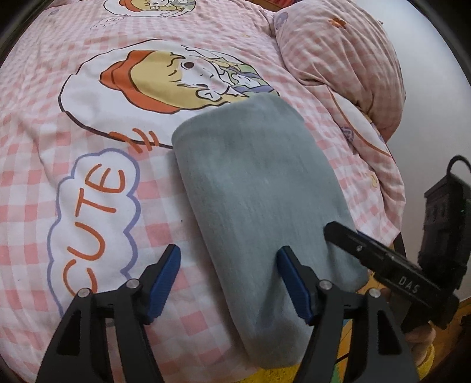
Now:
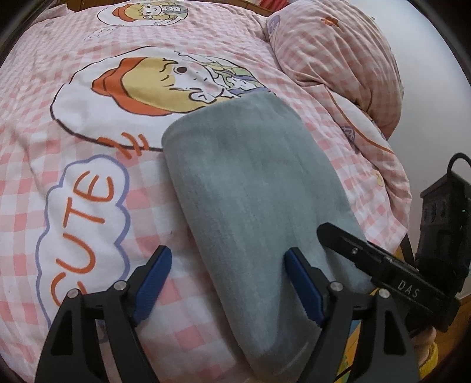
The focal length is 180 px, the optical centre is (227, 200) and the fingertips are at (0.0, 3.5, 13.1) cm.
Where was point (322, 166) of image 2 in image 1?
[321, 166]
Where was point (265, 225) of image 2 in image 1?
[266, 219]
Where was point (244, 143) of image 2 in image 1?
[248, 144]
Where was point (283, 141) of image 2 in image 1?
[285, 142]
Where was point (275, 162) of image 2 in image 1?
[276, 161]
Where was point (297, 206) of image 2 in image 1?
[294, 202]
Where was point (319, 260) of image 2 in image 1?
[317, 256]
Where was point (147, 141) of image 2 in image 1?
[157, 137]
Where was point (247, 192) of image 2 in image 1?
[249, 189]
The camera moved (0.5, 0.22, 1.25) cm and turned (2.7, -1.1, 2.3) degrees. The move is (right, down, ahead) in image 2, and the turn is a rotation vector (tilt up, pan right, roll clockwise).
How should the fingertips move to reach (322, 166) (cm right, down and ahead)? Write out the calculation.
Same point in image 1: (321, 166)
Lens distortion: too large to triangulate
Estimated depth ≈ 15.2 cm
Right of the camera ≈ 9.0 cm
Down from the camera ≈ -3.2 cm
From the fingertips = (right, down, depth) - fingertips = (9.0, -3.2, 15.2) - (0.0, 3.5, 13.1) = (9.0, -6.7, 2.1) cm
Would the fingertips close on that exact spot? no
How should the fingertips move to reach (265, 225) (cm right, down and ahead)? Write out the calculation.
Same point in image 1: (266, 219)
Lens distortion: small
Without the rotation = (266, 219) rotated by (-2.7, 1.1, -2.3) degrees = (271, 226)
Parallax in x = 271 - 265 = 6 px, too small to triangulate
Estimated depth ≈ 11.0 cm
Right of the camera = (x - centre x) * depth / focal length = (265 - 227) * 11.0 / 180 = 2.3 cm
Down from the camera = (y - centre y) * depth / focal length = (225 - 200) * 11.0 / 180 = 1.5 cm
From the fingertips = (right, down, depth) - fingertips = (2.3, 1.5, 11.0) - (0.0, 3.5, 13.1) = (2.3, -2.0, -2.1) cm
Would the fingertips close on that exact spot? no
